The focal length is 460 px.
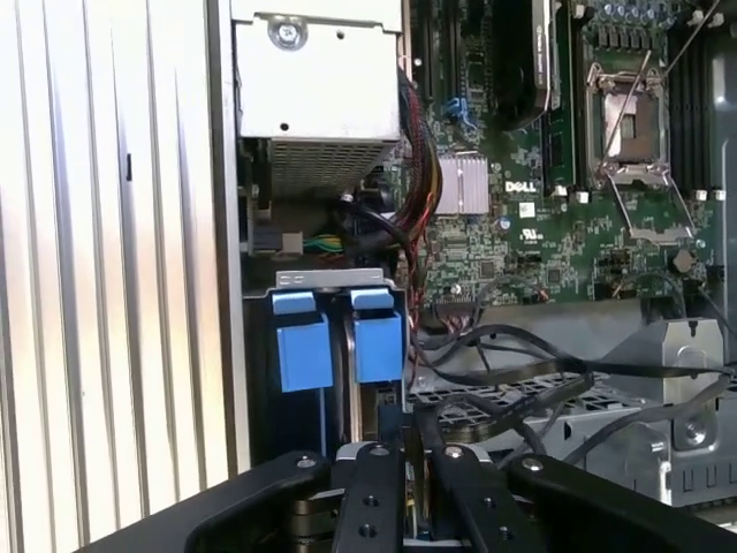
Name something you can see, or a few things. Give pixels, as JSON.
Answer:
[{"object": "disk", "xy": [371, 408]}]

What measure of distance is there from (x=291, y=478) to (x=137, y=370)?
0.26m

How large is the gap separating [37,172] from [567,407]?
38.0 cm

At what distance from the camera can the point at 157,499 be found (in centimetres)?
31.3

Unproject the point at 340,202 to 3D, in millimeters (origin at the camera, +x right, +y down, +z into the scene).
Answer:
(-17, -49, 279)

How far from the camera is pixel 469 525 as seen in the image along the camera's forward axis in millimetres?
77

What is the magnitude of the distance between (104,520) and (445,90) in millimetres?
385

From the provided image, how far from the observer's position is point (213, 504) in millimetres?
86

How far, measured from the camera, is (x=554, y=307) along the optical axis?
0.38 meters

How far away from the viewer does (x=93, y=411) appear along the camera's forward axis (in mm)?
304

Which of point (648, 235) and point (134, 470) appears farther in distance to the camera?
point (648, 235)

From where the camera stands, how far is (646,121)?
1.239ft

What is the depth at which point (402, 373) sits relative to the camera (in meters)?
0.19

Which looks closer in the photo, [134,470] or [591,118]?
[134,470]

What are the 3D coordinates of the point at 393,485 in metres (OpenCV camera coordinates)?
(0.005, 0.040, 0.091)

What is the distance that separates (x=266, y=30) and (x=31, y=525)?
33.7 cm

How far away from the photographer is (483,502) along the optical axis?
83 mm
